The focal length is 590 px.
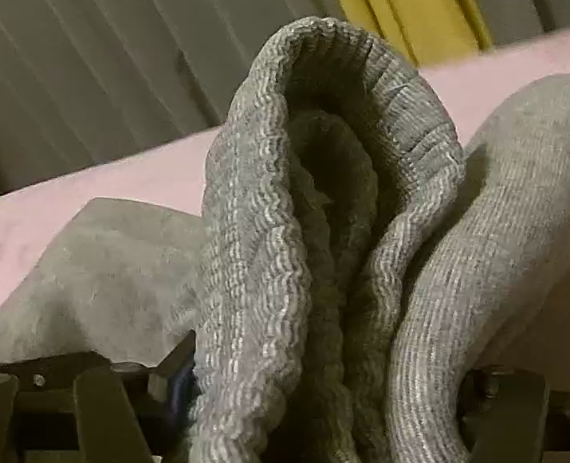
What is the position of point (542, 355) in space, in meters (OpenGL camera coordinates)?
(0.128, -0.064, -0.274)

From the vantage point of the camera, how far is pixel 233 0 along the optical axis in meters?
1.267

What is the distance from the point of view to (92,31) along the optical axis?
1424 millimetres

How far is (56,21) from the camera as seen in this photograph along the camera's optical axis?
142.5 cm

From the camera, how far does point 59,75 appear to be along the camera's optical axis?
5.082 ft

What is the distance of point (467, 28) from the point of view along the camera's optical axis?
1.159m

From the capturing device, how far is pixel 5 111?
5.606ft

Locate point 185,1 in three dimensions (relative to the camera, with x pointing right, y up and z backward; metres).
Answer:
(-0.237, 0.532, -1.301)

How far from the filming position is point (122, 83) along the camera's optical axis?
1513 millimetres

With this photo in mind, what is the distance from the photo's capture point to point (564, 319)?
282 millimetres

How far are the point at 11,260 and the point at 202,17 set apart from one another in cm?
84.5

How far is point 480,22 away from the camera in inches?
45.68

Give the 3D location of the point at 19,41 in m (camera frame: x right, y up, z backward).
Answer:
(-0.758, 0.529, -1.504)

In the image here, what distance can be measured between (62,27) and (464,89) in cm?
128.6
